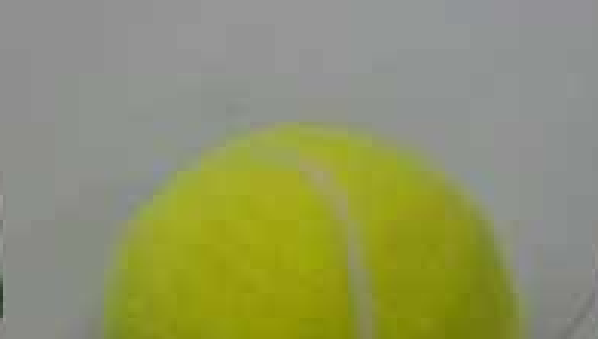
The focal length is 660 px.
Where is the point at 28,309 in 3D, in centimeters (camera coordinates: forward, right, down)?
(13.3, -5.7, 2.9)

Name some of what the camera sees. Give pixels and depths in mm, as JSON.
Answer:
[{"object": "ball", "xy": [315, 337], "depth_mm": 79}]

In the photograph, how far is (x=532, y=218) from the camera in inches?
6.17

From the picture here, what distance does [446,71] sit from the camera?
166mm

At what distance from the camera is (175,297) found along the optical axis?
8.4 centimetres

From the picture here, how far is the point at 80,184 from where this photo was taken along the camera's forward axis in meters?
0.14

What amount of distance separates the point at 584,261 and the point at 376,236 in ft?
0.30

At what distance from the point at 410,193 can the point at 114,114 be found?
0.08 meters

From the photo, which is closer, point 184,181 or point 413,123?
point 184,181

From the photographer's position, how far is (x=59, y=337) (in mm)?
133

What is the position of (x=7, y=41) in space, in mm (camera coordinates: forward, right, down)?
(153, -67, -29)

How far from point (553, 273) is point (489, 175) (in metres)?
0.03

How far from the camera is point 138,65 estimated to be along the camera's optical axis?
0.509ft

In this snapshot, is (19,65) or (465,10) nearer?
(19,65)

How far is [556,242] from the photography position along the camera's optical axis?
15.6 cm

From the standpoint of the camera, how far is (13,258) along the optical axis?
0.448ft

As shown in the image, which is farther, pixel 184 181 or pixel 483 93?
pixel 483 93
